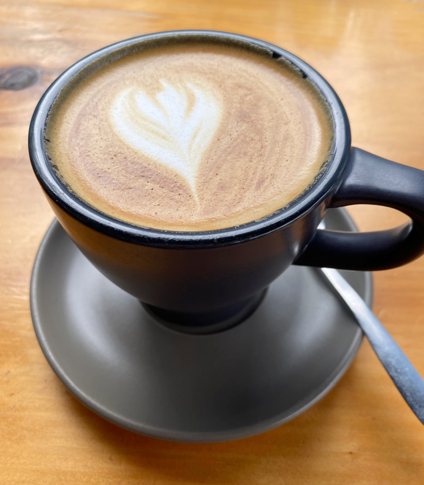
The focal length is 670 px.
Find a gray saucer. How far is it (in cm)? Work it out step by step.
Location: (190, 364)
Edges: (38, 337), (350, 359)
Apparent size = sqrt((350 - 38)^2 + (359 - 337)^2) = 313 px
True size ≈ 11.8 cm
Distance from the camera = focal length * true size / apparent size = 670 * 11.8 / 313 = 25.3 cm
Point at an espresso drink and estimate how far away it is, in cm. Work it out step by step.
Location: (190, 135)
Edges: (47, 141), (332, 129)
Apparent size = sqrt((332 - 47)^2 + (141 - 129)^2) = 285 px
True size ≈ 10.1 cm
Distance from the camera = focal length * true size / apparent size = 670 * 10.1 / 285 = 23.7 cm
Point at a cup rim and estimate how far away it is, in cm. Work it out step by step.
Location: (176, 235)
Edges: (30, 160), (346, 158)
Apparent size = sqrt((346 - 30)^2 + (160 - 158)^2) = 316 px
True size ≈ 9.9 cm
Distance from the camera = focal length * true size / apparent size = 670 * 9.9 / 316 = 21.0 cm
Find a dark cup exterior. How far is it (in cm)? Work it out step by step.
Location: (191, 253)
Edges: (53, 207), (317, 224)
Apparent size = sqrt((317 - 53)^2 + (224 - 207)^2) = 265 px
True size ≈ 8.3 cm
Distance from the camera = focal length * true size / apparent size = 670 * 8.3 / 265 = 21.0 cm
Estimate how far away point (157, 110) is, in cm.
25.2
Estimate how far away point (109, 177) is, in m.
0.225
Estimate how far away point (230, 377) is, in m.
0.249
